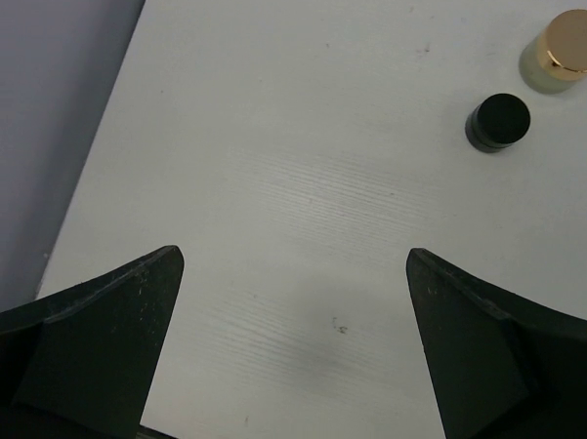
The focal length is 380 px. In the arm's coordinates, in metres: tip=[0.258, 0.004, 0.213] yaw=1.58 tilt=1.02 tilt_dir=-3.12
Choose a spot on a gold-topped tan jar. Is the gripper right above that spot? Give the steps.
Gold-topped tan jar: pixel (568, 49)
Going straight down, the gripper lands at: (309, 260)
Gap right in the picture ≈ 0.215 m
Gap up in the picture ≈ 0.171 m
Picture right, in the arm's axes = (cos(yaw), sin(yaw)) = (cos(1.58), sin(1.58)) = (-0.009, 1.000)
Picture up, in the arm's axes = (-sin(yaw), cos(yaw)) = (-1.000, -0.009)
Move = gap right × picture right + gap up × picture up = 0.215 × (-0.009, 1.000) + 0.171 × (-1.000, -0.009) = (-0.173, 0.213) m
Target = tip + move = (0.258, 0.004) + (-0.173, 0.213) = (0.085, 0.217) m
Distance to move = √((-0.173)² + 0.213²) = 0.274 m
Lined up (within 0.02 m)? 0.274 ≥ 0.02, so no
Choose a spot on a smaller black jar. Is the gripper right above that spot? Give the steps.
Smaller black jar: pixel (497, 123)
Going straight down, the gripper lands at: (309, 260)
Gap right in the picture ≈ 0.159 m
Gap up in the picture ≈ 0.115 m
Picture right, in the arm's axes = (cos(yaw), sin(yaw)) = (cos(1.58), sin(1.58)) = (-0.009, 1.000)
Picture up, in the arm's axes = (-sin(yaw), cos(yaw)) = (-1.000, -0.009)
Move = gap right × picture right + gap up × picture up = 0.159 × (-0.009, 1.000) + 0.115 × (-1.000, -0.009) = (-0.116, 0.158) m
Target = tip + move = (0.258, 0.004) + (-0.116, 0.158) = (0.142, 0.162) m
Distance to move = √((-0.116)² + 0.158²) = 0.196 m
Lined up (within 0.02 m)? 0.196 ≥ 0.02, so no
